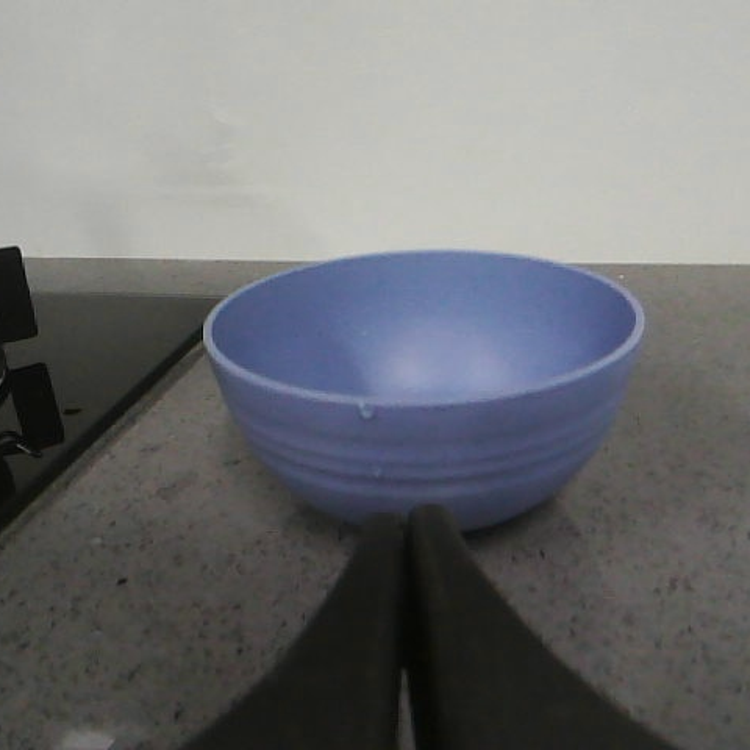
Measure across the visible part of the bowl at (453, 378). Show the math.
True size ≈ 12.1 cm
Edge pixels: (215, 372), (618, 400)
Apparent size = √((618 − 215)² + (400 − 372)²) = 404 px
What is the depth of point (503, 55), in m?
0.500
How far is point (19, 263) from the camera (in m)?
0.388
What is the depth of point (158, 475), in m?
0.307
